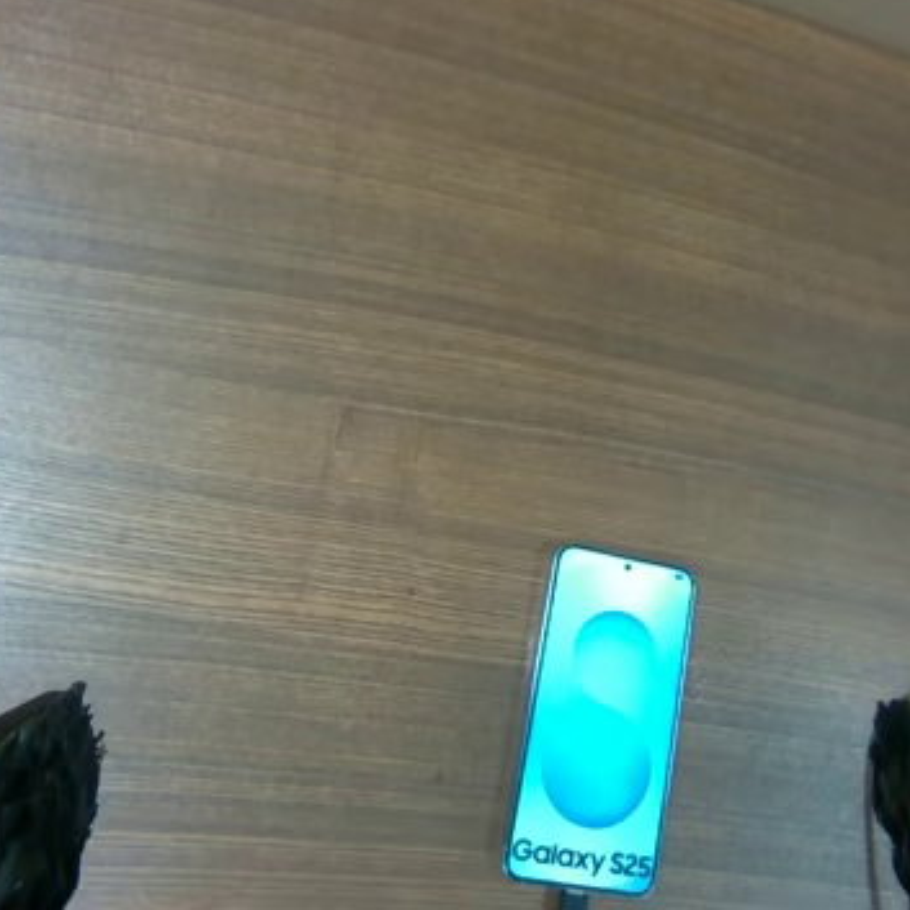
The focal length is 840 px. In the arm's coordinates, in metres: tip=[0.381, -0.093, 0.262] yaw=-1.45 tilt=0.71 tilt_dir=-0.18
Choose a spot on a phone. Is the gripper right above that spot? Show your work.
Phone: at (607, 699)
Where the gripper would land: (336, 662)
Gap right in the image ~ 0.121 m
Gap up in the image ~ -0.016 m
Image right, in the arm's axes = (cos(yaw), sin(yaw)) = (cos(-1.45), sin(-1.45)) = (0.121, -0.993)
Image up, in the arm's axes = (-sin(yaw), cos(yaw)) = (0.993, 0.121)
Move = gap right * image right + gap up * image up = 0.121 * (0.121, -0.993) + (-0.016) * (0.993, 0.121) = (-0.001, -0.122) m
Goal = tip + move = (0.381, -0.093) + (-0.001, -0.122) = (0.380, -0.215) m
Distance to move = sqrt((-0.001)**2 + (-0.122)**2) = 0.122 m
Lined up (within 0.02 m)? 0.122 >= 0.02, so no
